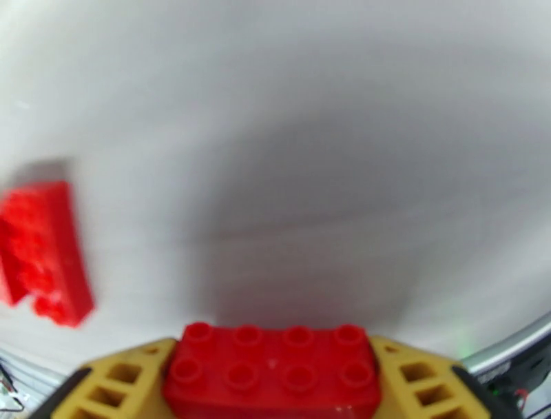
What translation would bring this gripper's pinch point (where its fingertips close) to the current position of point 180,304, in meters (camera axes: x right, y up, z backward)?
(-0.039, 0.013, -0.015)

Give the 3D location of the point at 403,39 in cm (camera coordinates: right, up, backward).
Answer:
(4.1, 5.4, -7.0)

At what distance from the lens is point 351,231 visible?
0.090m

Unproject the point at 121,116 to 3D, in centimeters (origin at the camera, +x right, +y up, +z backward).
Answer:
(-5.2, 3.3, -8.5)

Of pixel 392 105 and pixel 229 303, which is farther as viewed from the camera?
pixel 229 303

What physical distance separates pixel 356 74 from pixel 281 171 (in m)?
0.038

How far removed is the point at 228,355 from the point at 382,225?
0.062 meters

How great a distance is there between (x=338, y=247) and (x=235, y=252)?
0.034m

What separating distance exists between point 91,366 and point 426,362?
0.319 feet

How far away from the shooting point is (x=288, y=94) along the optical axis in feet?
0.261

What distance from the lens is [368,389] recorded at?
2.45 inches

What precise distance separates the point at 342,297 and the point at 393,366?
3.5 cm

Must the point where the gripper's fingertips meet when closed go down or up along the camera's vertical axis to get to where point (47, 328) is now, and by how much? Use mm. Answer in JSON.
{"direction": "down", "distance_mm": 26}

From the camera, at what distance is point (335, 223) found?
0.090 metres

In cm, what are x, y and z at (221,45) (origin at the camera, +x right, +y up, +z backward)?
(-1.6, 5.1, -7.6)

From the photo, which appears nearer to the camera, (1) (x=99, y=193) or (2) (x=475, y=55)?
(2) (x=475, y=55)

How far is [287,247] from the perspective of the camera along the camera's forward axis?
9.4cm

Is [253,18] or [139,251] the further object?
[139,251]

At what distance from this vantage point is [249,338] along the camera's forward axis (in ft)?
0.264

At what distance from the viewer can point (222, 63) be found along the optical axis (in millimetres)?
78

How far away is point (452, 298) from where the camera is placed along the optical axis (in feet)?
0.314

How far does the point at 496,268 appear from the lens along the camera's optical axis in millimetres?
90

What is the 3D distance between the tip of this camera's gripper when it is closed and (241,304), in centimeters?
2.4

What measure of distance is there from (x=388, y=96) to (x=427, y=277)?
6.5cm

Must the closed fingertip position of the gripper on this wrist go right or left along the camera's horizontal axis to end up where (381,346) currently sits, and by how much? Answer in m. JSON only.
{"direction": "right", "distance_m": 0.032}
